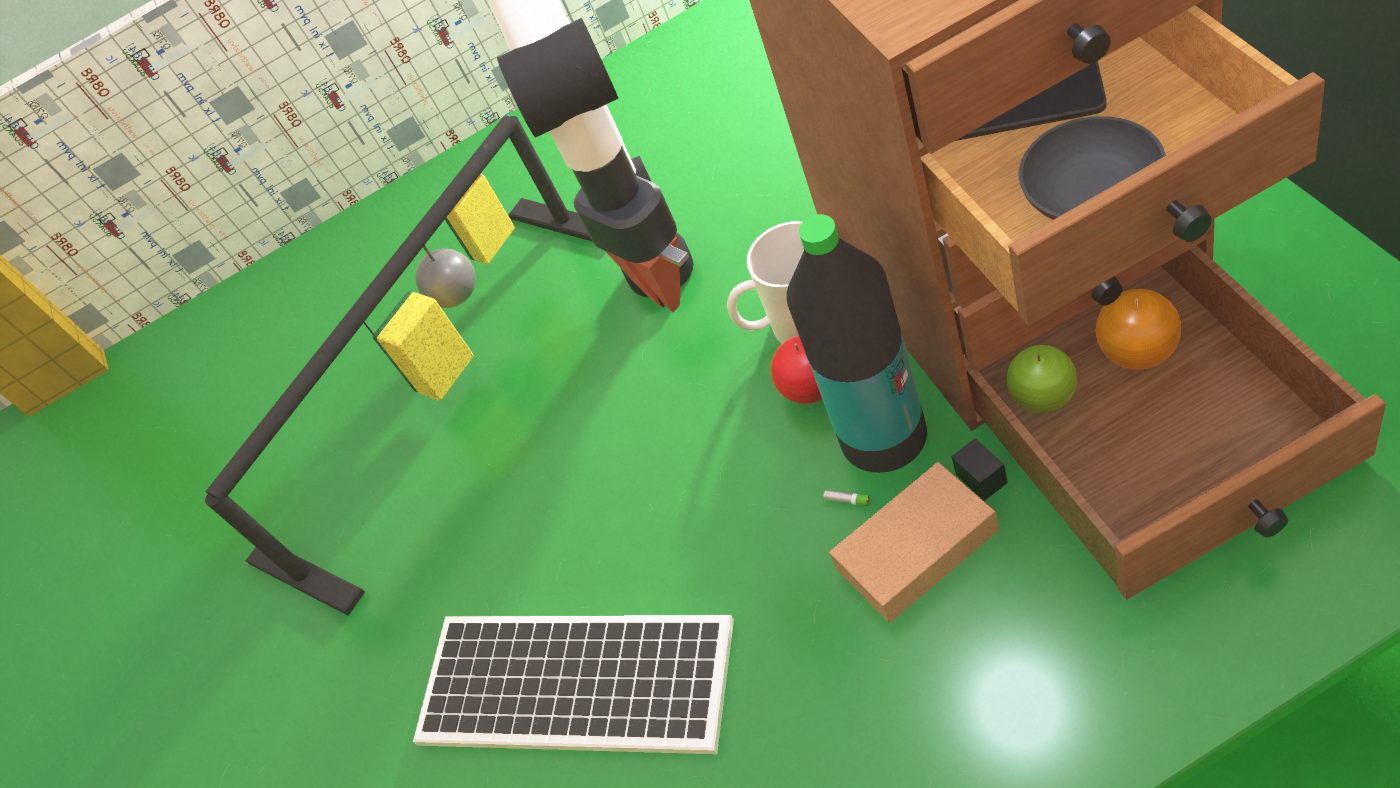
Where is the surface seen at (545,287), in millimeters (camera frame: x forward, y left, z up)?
(1553, 185, 128)

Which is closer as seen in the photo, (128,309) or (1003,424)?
(1003,424)

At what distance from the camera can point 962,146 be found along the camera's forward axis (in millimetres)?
1088

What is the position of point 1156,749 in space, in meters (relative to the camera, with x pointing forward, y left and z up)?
(1.047, -0.369, -0.287)

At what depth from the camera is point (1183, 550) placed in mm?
1095

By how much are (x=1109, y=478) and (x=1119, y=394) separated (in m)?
0.093

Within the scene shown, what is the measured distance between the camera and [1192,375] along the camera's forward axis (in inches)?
48.07

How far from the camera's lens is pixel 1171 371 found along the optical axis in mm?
1230

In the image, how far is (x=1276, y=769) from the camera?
1663 mm

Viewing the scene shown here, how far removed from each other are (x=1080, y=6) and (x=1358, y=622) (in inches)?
21.69

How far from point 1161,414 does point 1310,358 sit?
0.139 metres

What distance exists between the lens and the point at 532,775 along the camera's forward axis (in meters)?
1.192

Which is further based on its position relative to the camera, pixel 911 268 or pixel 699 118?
pixel 699 118

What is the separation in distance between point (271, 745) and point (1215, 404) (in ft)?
3.184

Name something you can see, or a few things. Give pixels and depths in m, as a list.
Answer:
- battery [846, 497]: 1.254 m

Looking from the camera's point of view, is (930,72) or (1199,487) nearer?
(930,72)

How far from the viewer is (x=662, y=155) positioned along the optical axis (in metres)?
1.628

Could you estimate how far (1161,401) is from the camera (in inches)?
47.82
